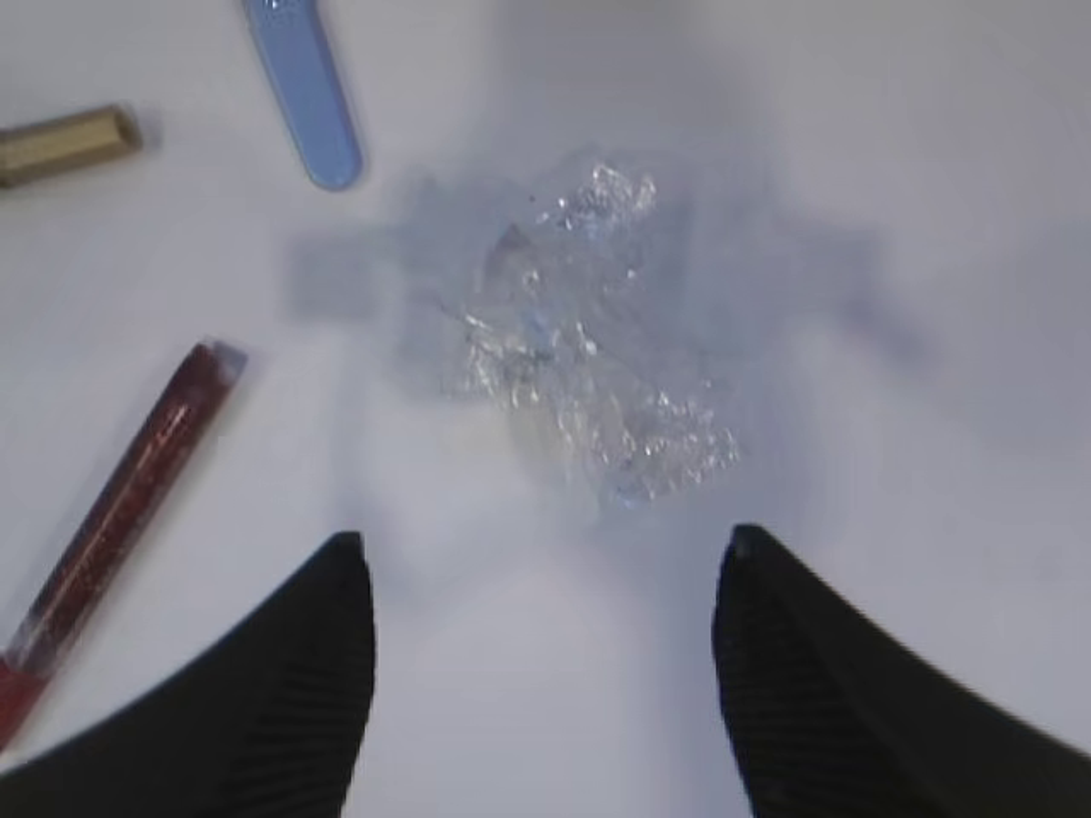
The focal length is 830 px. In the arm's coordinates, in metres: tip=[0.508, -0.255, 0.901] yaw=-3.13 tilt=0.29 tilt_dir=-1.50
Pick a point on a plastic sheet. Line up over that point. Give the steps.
Plastic sheet: at (573, 358)
Spot straight below the gripper: (539, 410)
Gap right in the image ~ 0.010 m
Gap up in the image ~ 0.015 m
Image right, in the arm's axes = (cos(yaw), sin(yaw)) = (cos(-3.13), sin(-3.13)) = (-1.000, -0.012)
Image up, in the arm's axes = (-sin(yaw), cos(yaw)) = (0.012, -1.000)
Move = gap right * image right + gap up * image up = 0.010 * (-1.000, -0.012) + 0.015 * (0.012, -1.000) = (-0.010, -0.015) m
Goal = tip + move = (0.508, -0.255) + (-0.010, -0.015) = (0.498, -0.270) m
Distance to move = sqrt((-0.010)**2 + (-0.015)**2) = 0.018 m
Lined up before moving (within 0.02 m)? 0.018 < 0.02, so yes
